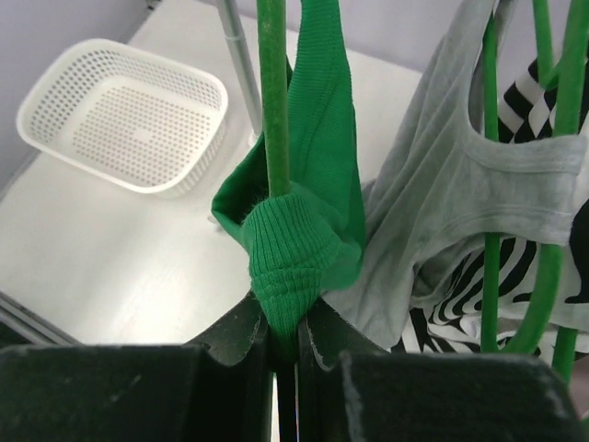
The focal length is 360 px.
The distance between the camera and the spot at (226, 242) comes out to 60.3 centimeters.
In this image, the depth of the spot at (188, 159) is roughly 65.7 centimeters.
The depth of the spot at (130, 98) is 71.4 centimeters.
